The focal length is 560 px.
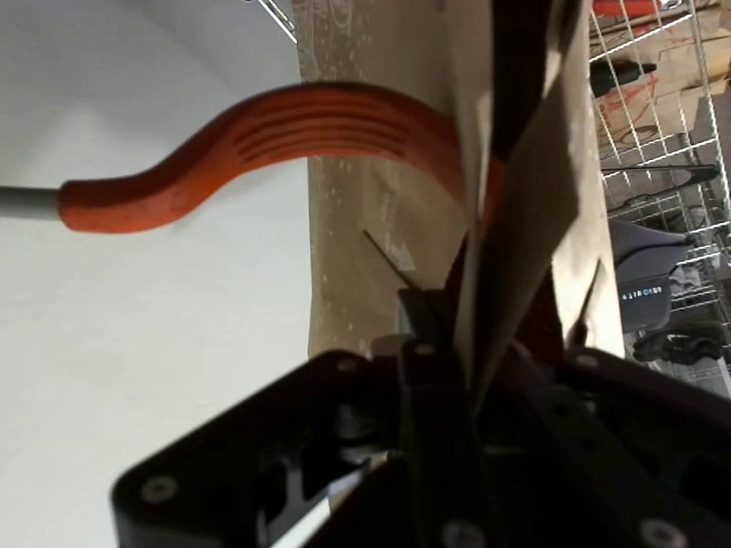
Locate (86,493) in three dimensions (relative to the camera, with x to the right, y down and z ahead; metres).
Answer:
(-0.225, 0.178, 0.437)

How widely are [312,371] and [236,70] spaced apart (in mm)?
756

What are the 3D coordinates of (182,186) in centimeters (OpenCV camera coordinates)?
(-4.9, -2.3, 14.6)

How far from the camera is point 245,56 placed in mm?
815

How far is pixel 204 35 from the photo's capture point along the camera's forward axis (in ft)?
2.451

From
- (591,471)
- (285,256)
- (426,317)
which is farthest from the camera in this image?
(285,256)

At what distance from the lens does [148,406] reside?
0.507 m

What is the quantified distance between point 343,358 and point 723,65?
125.4cm

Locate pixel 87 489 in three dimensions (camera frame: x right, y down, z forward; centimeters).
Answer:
(-22.5, 17.5, 43.9)

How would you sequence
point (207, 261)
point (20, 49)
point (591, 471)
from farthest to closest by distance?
point (207, 261) → point (20, 49) → point (591, 471)

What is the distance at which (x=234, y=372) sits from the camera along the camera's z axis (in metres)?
0.607

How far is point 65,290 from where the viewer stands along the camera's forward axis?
1.543ft

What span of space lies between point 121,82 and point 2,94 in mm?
143

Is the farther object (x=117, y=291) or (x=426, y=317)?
(x=117, y=291)

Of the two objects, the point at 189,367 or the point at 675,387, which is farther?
the point at 189,367

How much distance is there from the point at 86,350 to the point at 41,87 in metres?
0.255

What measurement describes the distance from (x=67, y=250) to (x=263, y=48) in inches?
20.24

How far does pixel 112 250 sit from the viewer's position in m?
0.524

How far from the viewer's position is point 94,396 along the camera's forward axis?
46.4 cm

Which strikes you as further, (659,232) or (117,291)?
(659,232)

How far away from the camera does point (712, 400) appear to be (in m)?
0.113

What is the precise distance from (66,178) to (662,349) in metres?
2.843

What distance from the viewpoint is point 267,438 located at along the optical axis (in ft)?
0.315
